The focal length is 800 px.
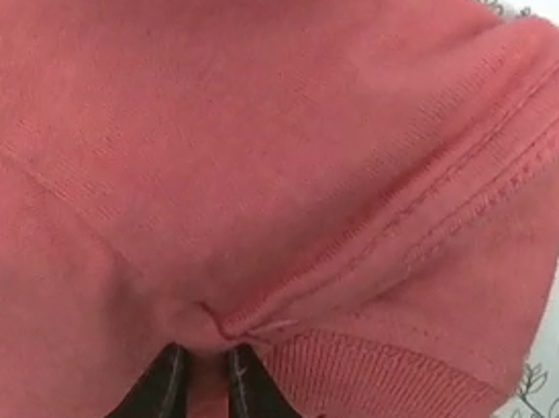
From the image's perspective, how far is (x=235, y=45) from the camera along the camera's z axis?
141 mm

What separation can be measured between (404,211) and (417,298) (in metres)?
0.020

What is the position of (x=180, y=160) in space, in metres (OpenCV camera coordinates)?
(-0.018, -0.009, 0.143)

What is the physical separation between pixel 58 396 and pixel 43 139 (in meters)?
0.050

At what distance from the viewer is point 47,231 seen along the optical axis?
0.143m

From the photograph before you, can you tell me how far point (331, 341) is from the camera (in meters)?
0.157

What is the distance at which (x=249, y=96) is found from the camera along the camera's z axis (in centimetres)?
14.3

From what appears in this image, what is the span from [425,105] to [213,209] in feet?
0.136

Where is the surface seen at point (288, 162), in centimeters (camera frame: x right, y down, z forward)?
(0.1, -0.8, 14.5)

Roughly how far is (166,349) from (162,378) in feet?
0.054

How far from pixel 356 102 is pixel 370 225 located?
22 mm

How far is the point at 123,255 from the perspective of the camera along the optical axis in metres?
0.146

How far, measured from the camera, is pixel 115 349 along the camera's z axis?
5.94 inches

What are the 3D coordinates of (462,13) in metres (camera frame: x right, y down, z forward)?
(0.031, -0.033, 0.140)

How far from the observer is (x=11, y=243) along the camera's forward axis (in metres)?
0.142

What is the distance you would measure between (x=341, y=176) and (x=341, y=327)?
3.1 centimetres

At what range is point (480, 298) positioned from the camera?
15.6cm

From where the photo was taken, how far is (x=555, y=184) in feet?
0.497
